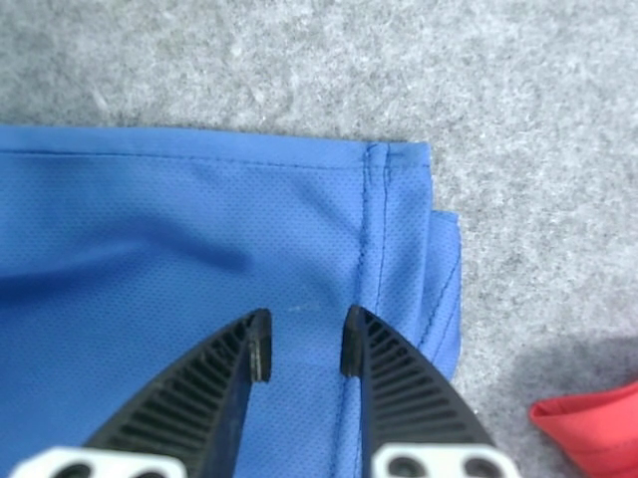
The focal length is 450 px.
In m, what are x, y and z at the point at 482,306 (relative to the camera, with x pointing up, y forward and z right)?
(-0.023, 0.144, 0.054)

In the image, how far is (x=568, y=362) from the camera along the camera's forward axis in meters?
0.144

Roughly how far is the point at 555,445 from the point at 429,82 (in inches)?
4.82

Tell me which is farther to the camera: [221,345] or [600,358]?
[600,358]

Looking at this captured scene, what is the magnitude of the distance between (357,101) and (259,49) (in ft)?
0.114

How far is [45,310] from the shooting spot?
0.138 meters

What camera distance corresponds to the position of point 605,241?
0.474 feet

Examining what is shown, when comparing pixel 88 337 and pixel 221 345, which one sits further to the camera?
pixel 88 337

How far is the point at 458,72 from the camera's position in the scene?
5.64 inches

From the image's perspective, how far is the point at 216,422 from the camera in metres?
0.082

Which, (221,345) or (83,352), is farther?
(83,352)

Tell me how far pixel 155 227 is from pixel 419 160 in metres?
0.083

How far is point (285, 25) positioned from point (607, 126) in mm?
107

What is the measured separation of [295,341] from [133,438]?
0.231ft

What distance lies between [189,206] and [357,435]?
8.7 centimetres

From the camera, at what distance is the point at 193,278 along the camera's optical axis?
0.458ft

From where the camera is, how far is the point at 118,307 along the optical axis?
13.8 cm

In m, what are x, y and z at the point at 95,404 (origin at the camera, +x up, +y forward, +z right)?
(-0.052, 0.138, -0.066)

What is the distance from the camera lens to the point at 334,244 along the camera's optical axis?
13.9 centimetres

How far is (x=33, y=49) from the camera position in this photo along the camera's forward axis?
14.2 cm

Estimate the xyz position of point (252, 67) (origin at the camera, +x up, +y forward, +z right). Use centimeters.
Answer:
(5.2, 14.3, -1.9)
